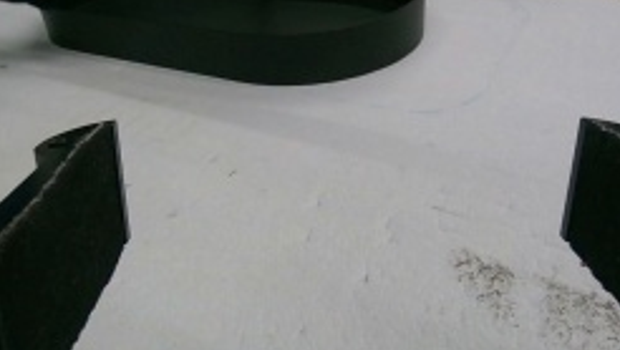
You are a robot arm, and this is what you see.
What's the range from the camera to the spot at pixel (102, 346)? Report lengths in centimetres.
approx. 16.4 cm
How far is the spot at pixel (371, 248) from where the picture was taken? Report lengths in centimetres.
approx. 19.0 cm
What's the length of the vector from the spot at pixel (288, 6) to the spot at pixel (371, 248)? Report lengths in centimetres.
approx. 26.8 cm
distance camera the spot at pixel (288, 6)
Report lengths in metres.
approx. 0.407 m
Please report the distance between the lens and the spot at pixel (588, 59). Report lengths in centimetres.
approx. 29.3 cm
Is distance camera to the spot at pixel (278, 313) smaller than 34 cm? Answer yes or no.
yes
